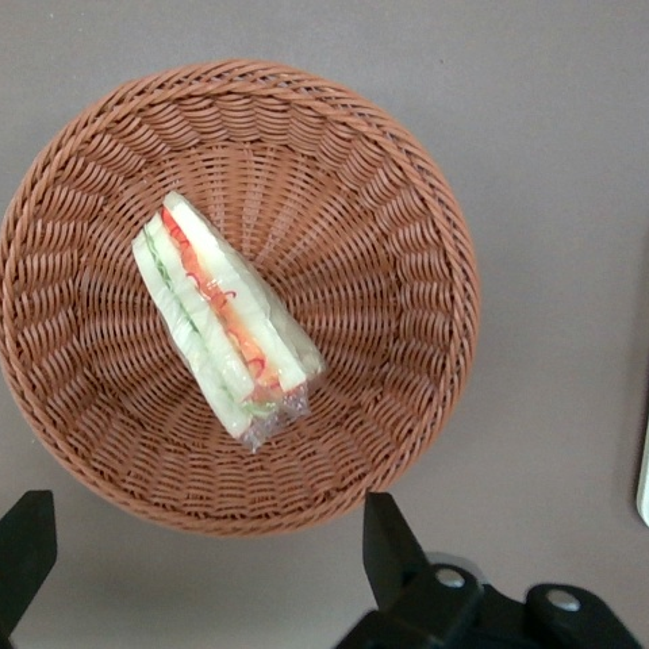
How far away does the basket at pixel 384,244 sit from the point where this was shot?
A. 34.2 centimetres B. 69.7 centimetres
A
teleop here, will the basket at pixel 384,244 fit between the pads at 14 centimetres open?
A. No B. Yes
A
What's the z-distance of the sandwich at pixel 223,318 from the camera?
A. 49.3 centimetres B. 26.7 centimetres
B
